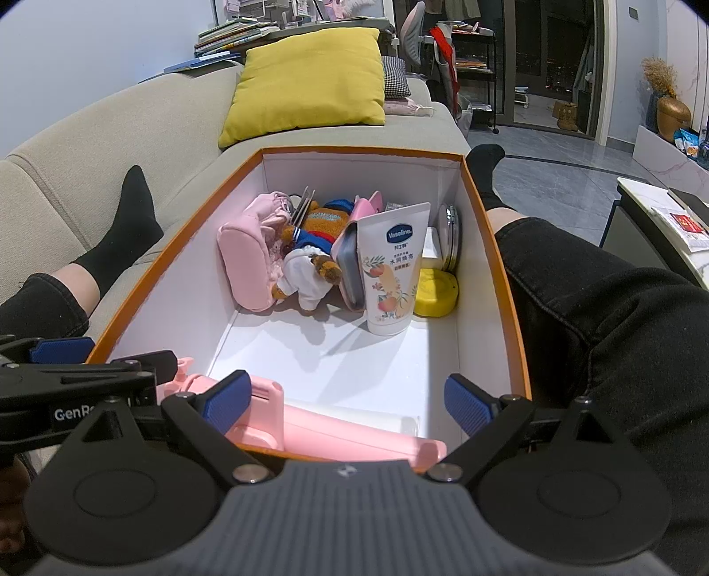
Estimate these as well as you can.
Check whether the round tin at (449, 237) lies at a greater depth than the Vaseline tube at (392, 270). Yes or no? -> yes
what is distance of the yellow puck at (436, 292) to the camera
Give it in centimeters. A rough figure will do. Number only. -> 31
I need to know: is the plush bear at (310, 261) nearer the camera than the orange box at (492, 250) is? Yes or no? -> no
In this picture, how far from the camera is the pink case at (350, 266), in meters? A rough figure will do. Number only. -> 0.28
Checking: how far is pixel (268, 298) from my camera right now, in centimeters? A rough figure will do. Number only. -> 31
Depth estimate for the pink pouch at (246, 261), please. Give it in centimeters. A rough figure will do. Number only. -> 29
